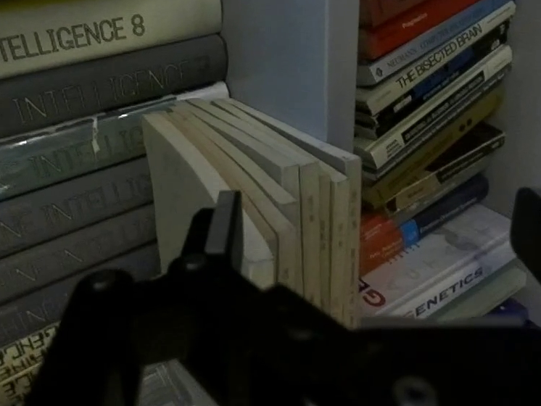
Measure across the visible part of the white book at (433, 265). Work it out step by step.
Real size ~ 8.1 cm
Edges: (418, 241), (455, 298)
Size in pixels = sqrt((455 - 418)**2 + (298 - 241)**2) = 68 px
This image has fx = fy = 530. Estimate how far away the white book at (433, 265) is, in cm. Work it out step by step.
Distance from the camera = focal length * real size / size in pixels = 530 * 8.1 / 68 = 63.1 cm
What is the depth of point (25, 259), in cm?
38.7
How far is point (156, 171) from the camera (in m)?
0.33
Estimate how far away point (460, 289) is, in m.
0.63
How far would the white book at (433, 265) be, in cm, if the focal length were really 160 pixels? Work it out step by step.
Distance from the camera = focal length * real size / size in pixels = 160 * 8.1 / 68 = 19.1 cm
